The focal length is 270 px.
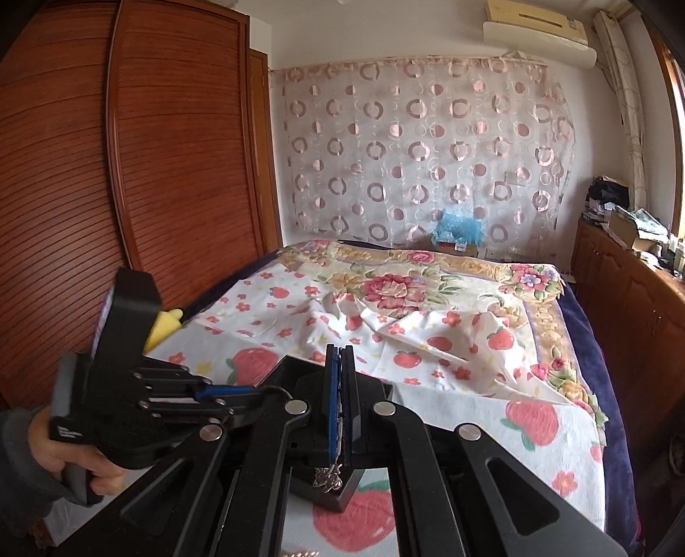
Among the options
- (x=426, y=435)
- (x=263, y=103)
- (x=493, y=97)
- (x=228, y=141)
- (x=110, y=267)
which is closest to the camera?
(x=426, y=435)

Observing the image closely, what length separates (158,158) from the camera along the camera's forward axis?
29.36 inches

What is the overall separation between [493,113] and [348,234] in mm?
1508

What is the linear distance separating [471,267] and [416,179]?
37.03 inches

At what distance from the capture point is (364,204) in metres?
2.07

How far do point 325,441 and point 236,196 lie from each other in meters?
1.29

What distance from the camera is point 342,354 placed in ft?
0.38

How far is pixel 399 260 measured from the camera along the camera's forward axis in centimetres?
131.8

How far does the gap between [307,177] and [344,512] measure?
2245 millimetres

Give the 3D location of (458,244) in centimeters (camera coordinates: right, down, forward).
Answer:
(79.5, -23.9, 173.6)

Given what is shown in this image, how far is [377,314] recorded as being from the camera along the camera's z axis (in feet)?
3.01

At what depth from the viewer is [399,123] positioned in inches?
66.85

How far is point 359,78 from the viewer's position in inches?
64.23

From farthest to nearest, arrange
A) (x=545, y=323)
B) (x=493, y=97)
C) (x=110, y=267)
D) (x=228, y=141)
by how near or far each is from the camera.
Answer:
1. (x=493, y=97)
2. (x=228, y=141)
3. (x=545, y=323)
4. (x=110, y=267)

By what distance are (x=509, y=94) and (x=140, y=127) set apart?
82.32 inches

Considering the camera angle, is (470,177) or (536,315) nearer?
(536,315)

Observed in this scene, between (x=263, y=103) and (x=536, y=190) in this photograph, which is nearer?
(x=536, y=190)

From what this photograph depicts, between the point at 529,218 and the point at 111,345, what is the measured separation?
6.991ft

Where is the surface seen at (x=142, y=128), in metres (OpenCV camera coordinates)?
(-0.689, -0.525, 0.639)

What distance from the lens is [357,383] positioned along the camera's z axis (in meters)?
0.10

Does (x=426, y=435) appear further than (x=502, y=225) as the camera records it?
No

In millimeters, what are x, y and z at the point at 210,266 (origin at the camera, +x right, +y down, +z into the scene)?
(-575, -55, 1092)

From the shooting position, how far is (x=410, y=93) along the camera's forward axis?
5.132ft
